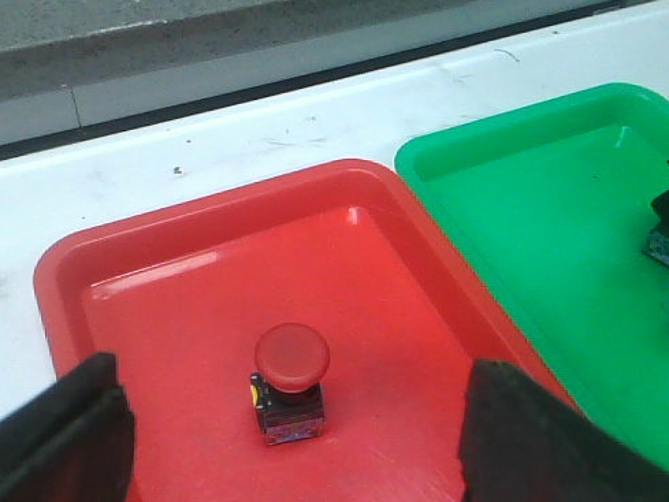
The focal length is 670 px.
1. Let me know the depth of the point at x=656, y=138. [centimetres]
58.7 centimetres.
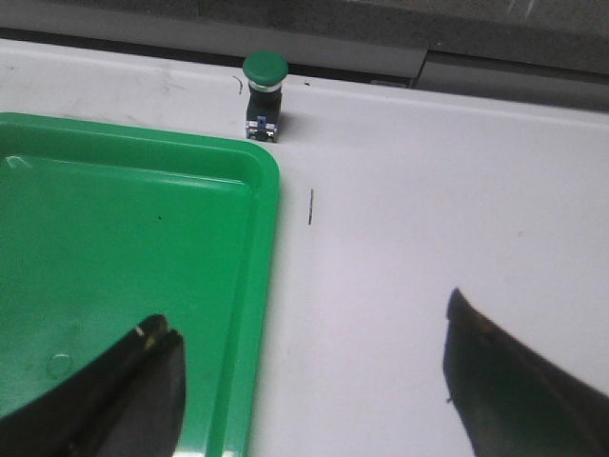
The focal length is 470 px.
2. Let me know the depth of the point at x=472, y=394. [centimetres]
9.9 centimetres.
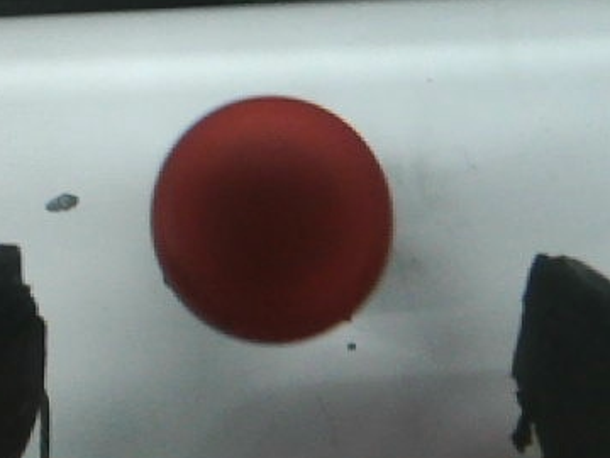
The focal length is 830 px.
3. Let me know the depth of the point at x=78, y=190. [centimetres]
20.8 centimetres.
